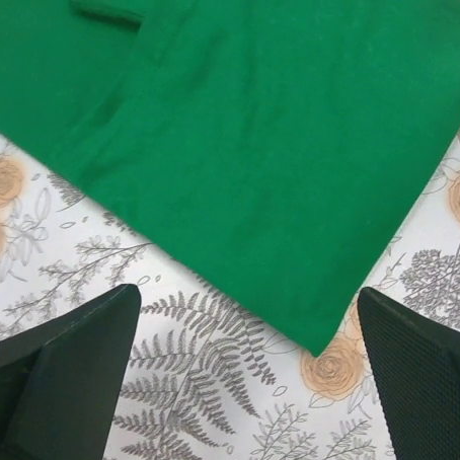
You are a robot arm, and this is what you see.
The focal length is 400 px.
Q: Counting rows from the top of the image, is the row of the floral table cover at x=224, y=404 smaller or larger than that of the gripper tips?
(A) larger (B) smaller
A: A
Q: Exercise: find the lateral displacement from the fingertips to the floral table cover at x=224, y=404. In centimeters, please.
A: Left 1.4 cm.
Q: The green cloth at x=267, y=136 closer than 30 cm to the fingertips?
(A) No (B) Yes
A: B
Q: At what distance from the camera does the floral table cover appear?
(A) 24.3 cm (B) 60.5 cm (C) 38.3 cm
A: A
